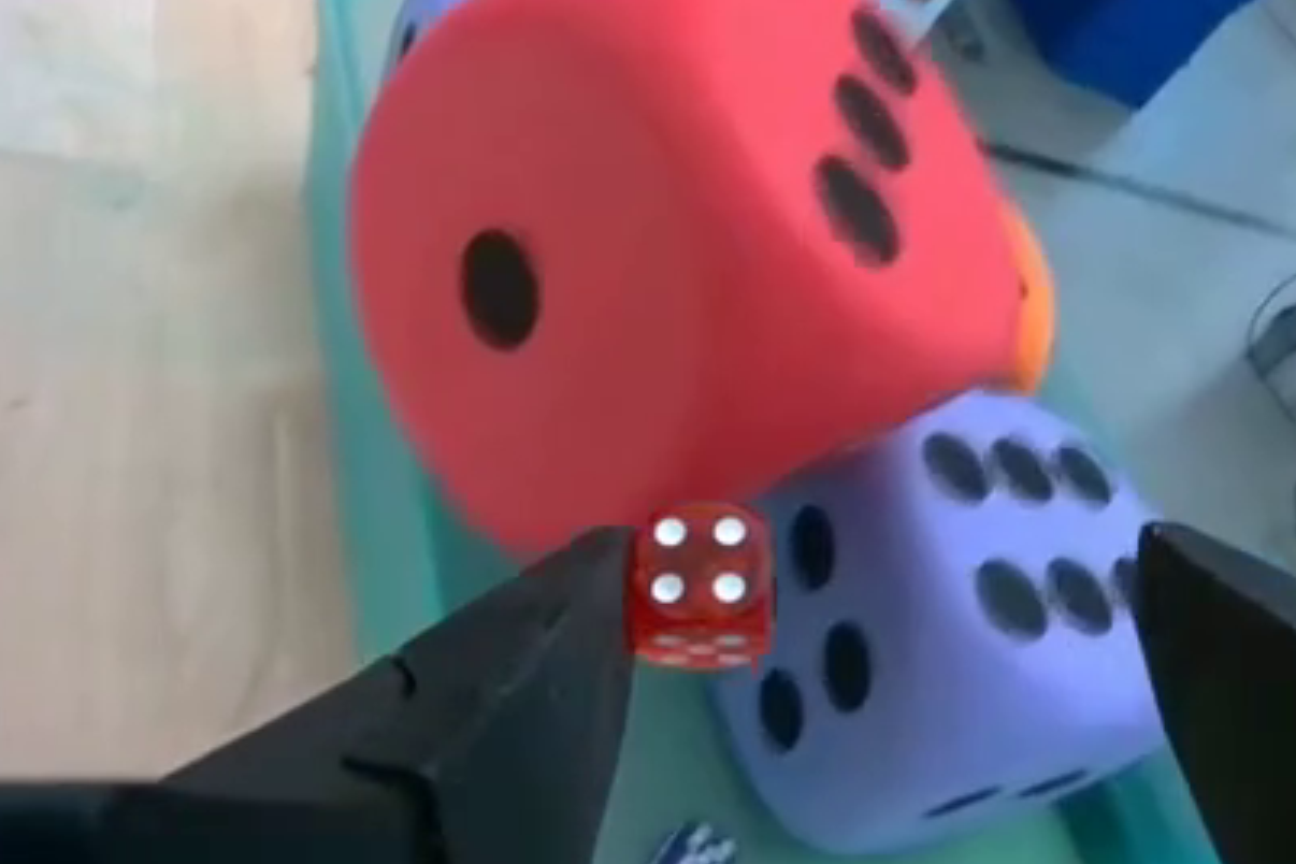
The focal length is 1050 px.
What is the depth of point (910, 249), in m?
0.148
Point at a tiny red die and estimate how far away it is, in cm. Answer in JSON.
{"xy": [697, 588], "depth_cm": 10.7}
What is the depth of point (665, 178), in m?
0.129
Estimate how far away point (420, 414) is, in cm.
16.3
